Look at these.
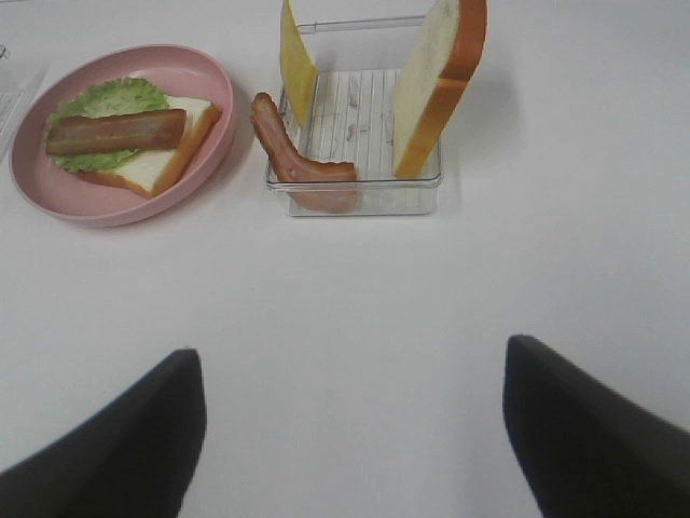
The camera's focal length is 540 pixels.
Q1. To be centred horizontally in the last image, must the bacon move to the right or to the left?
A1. right

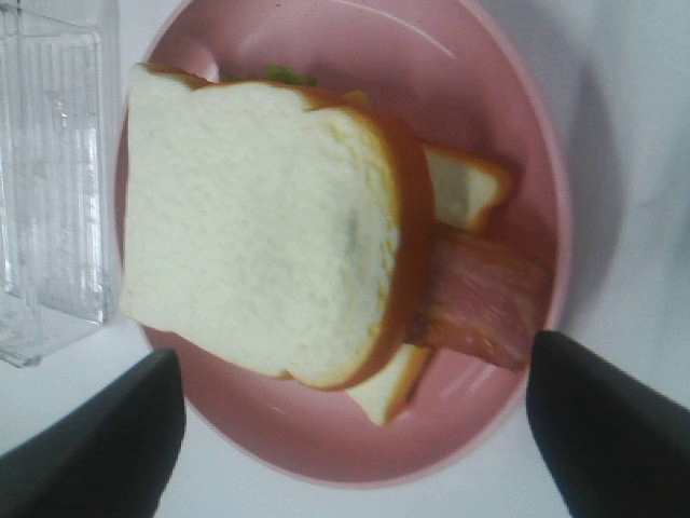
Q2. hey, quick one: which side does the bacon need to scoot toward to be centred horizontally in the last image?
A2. left

